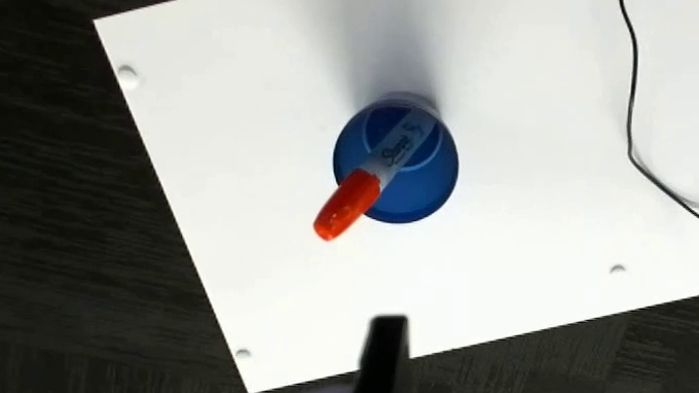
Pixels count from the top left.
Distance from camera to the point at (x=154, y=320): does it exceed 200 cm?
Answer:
Nope.
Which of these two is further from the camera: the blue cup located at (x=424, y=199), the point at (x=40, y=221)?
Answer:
The point at (x=40, y=221).
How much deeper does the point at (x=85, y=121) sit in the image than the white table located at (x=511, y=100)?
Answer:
~70 cm.
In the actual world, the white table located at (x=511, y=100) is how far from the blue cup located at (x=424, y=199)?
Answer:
~10 cm.
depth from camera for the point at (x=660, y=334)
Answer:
~124 cm.
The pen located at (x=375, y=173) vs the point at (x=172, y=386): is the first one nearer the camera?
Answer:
Yep.
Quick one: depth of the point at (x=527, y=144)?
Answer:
~53 cm.
